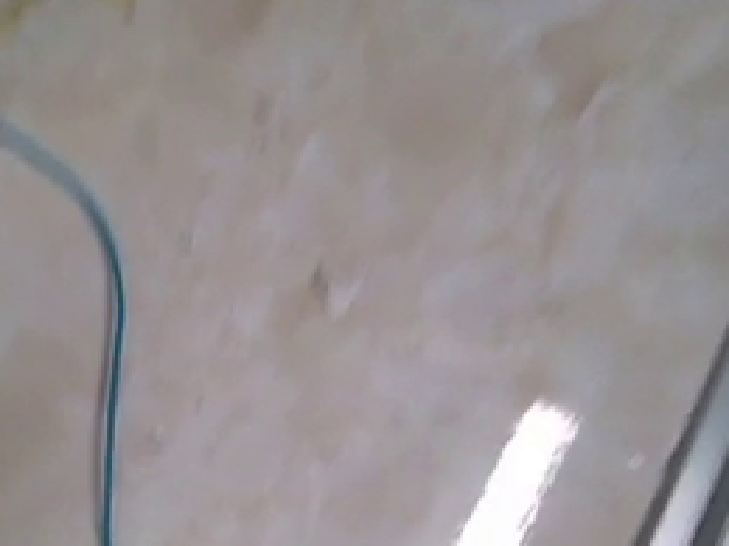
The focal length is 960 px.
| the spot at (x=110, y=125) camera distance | 10.2 inches |
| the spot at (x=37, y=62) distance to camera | 10.2 inches |
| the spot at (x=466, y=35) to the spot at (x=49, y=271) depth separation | 2.5 inches |
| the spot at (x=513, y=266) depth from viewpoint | 11.1 inches |
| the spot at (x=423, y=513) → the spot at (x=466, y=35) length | 5.7 inches |
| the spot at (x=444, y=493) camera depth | 9.9 inches |
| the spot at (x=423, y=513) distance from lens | 9.7 inches |
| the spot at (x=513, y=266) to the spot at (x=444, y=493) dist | 2.7 inches |
